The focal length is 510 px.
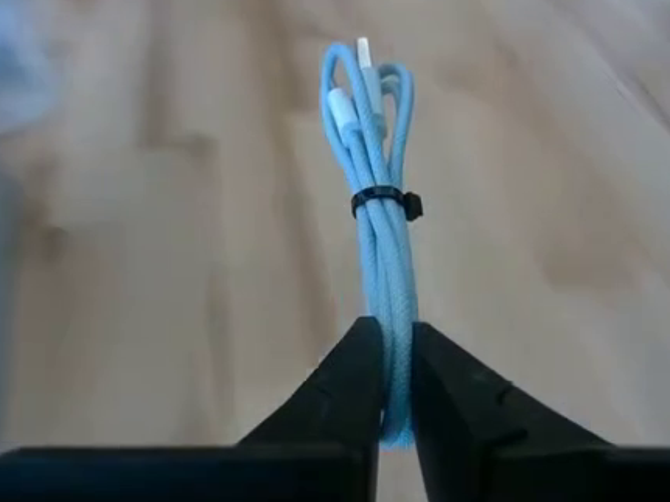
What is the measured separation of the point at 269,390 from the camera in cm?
18.7

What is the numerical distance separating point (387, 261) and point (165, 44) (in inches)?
11.70

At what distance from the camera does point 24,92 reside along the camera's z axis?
33.0 centimetres

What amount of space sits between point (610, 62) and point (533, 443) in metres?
0.272

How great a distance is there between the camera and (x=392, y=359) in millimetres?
99

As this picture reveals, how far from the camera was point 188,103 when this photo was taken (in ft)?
0.980

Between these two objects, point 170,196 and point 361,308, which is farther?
point 170,196

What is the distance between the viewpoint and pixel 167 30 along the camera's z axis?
1.159 feet

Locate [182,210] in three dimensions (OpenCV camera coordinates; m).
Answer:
(-0.074, -0.020, 0.248)

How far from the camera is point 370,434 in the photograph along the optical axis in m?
0.064

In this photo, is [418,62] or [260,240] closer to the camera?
[260,240]

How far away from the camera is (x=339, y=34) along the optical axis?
0.319m

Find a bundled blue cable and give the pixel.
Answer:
(370, 202)

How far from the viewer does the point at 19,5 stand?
1.346ft

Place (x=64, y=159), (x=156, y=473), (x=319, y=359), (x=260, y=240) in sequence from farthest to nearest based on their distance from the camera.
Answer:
1. (x=64, y=159)
2. (x=260, y=240)
3. (x=319, y=359)
4. (x=156, y=473)

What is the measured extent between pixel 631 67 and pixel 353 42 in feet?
0.516

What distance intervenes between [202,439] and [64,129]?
21.7 centimetres

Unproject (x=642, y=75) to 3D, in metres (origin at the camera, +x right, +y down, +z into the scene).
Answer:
(0.160, -0.091, 0.256)
